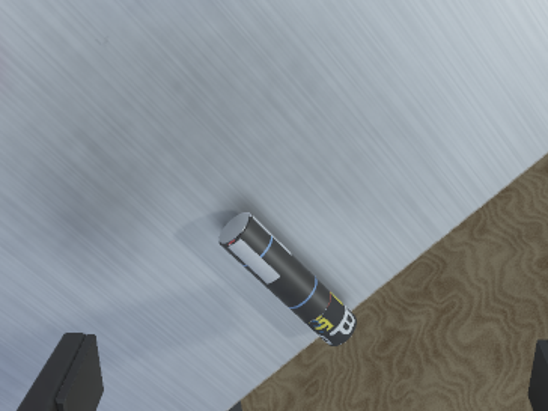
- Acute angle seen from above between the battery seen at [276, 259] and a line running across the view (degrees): 50 degrees
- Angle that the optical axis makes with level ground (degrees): 62 degrees
